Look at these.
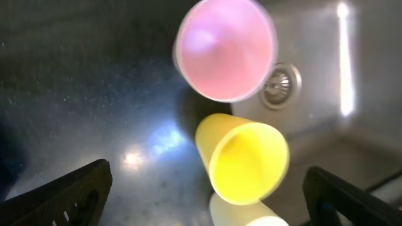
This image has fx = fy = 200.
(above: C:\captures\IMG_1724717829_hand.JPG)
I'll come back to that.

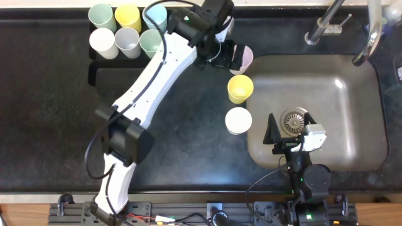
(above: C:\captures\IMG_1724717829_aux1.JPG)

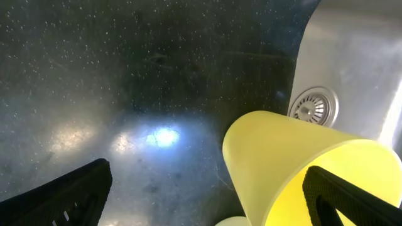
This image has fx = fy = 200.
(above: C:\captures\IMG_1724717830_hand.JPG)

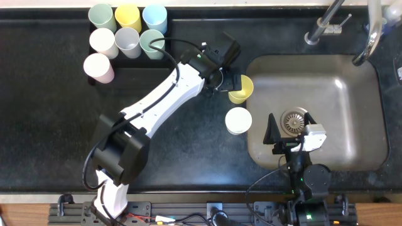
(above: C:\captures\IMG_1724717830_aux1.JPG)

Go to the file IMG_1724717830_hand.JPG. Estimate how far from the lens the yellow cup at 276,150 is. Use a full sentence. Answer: Judging by eye, the yellow cup at 276,150 is 9.9 cm from the camera.
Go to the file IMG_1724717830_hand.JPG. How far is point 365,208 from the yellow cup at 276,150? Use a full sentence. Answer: The distance of point 365,208 from the yellow cup at 276,150 is about 4.2 cm.
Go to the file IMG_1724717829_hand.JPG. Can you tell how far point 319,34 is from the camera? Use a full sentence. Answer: Seen from the camera, point 319,34 lies at a depth of 45.7 cm.
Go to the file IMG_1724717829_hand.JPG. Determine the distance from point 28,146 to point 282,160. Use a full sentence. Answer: A straight line from point 28,146 to point 282,160 would be 23.6 cm long.
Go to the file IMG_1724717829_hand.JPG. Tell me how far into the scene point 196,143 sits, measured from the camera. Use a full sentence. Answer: The distance from the camera to point 196,143 is 24.3 cm.
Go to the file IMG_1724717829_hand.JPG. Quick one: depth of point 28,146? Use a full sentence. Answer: The depth of point 28,146 is 19.0 cm.
